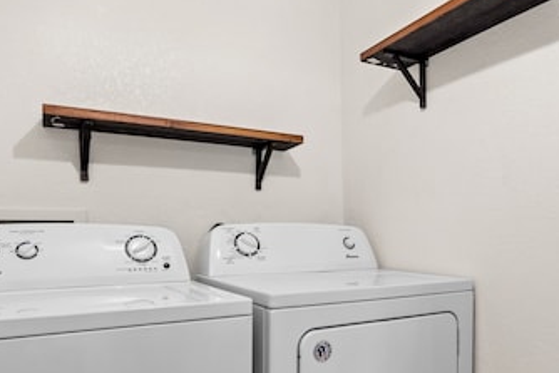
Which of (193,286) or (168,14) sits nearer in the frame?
(193,286)

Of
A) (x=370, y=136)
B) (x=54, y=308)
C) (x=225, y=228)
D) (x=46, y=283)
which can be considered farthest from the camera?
(x=370, y=136)

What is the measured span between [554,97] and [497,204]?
35 centimetres

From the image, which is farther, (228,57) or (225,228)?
(228,57)

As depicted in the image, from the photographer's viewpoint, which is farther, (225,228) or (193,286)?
(225,228)

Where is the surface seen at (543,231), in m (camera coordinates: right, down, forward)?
(0.74, 0.13, 1.22)

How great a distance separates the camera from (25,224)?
5.12ft

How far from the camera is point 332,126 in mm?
2290

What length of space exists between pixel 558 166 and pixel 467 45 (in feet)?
1.81

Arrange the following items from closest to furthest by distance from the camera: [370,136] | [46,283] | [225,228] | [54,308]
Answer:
[54,308] → [46,283] → [225,228] → [370,136]

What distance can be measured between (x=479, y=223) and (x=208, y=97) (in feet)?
3.96

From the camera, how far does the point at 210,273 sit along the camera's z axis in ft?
5.37

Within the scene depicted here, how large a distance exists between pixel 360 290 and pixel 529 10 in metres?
0.94

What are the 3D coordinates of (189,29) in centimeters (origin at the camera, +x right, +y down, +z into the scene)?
(-34, -62, 206)

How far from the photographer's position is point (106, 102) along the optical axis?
1901mm

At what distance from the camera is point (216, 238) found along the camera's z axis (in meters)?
1.70

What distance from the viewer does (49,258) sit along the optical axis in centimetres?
149

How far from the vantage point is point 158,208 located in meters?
1.95

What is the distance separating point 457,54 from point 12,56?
151cm

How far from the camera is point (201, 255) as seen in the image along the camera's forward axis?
175 cm

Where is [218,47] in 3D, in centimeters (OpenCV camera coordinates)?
(-23, -57, 210)

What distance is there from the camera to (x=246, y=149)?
2.12 metres

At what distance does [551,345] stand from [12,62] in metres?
1.94
